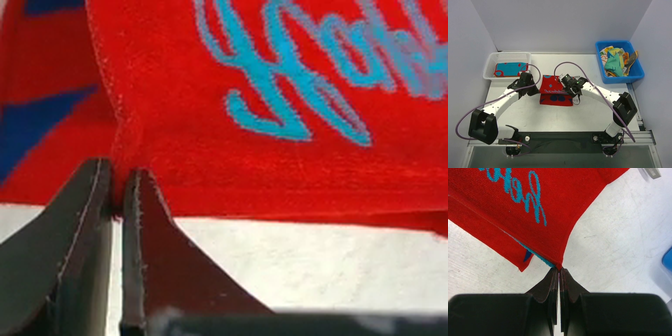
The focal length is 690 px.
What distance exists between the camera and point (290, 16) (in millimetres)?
238

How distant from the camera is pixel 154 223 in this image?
0.348ft

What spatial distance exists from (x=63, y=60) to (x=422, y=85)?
0.134 meters

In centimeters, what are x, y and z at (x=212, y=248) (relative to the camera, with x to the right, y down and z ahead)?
(-0.6, 3.4, 30.5)

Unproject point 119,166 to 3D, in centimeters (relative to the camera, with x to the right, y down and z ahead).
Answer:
(-2.3, 0.0, 14.9)

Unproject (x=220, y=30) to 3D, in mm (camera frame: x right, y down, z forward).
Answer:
(-1, -45, 221)

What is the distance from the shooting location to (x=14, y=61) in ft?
0.724

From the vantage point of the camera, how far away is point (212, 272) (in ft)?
0.293

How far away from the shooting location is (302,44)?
23.9 centimetres

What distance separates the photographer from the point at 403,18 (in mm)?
268

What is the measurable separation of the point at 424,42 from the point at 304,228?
10.6 cm

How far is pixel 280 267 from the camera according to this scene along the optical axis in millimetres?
334

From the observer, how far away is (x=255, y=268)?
0.326m

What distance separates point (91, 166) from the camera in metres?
0.139

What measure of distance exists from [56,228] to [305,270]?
25.4 cm
